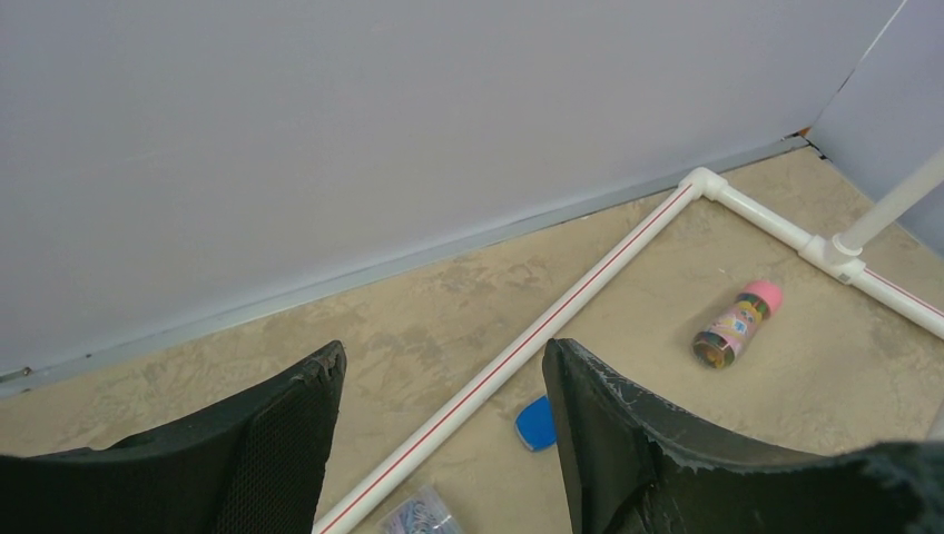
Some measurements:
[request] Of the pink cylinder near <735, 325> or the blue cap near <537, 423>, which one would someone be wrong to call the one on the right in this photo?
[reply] the blue cap
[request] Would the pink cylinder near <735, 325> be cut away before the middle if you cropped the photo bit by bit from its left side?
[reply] no
